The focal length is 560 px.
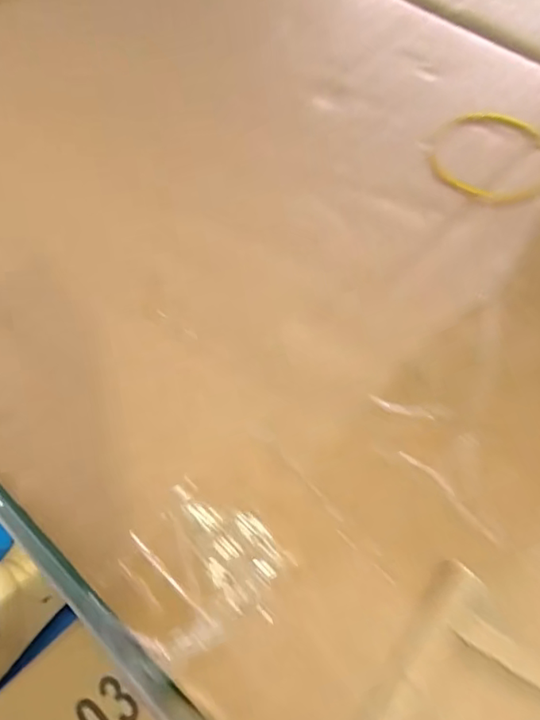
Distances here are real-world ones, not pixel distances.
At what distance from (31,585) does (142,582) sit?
721 millimetres

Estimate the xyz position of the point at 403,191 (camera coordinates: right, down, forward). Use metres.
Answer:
(0.045, -0.057, 0.187)

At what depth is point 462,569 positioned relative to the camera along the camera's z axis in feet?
0.402

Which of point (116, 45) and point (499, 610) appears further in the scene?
point (116, 45)

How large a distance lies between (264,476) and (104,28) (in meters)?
0.281

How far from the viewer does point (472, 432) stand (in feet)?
0.465

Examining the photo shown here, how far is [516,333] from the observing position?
0.155 metres

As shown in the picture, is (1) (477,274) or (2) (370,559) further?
(1) (477,274)

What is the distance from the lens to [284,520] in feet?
0.425

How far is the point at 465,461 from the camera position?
0.138m

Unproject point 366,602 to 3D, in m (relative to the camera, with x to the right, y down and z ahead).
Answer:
(0.021, 0.052, 0.120)

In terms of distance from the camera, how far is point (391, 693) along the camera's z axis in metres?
0.111

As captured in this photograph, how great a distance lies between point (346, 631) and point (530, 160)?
0.554 feet

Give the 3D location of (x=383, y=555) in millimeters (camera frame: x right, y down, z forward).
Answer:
(25, 44, 125)

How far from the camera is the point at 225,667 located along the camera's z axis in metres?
0.114

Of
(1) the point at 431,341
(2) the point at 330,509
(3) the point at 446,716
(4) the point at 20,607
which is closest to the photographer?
(3) the point at 446,716

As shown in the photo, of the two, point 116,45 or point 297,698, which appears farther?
point 116,45

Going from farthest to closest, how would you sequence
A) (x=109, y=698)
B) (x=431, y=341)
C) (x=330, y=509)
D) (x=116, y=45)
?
(x=109, y=698)
(x=116, y=45)
(x=431, y=341)
(x=330, y=509)

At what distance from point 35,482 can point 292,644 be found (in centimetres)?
7.0

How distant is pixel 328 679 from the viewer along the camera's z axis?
0.113 m

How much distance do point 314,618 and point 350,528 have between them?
0.069 feet

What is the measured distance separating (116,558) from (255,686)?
40mm

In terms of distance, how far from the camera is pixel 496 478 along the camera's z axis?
135 millimetres
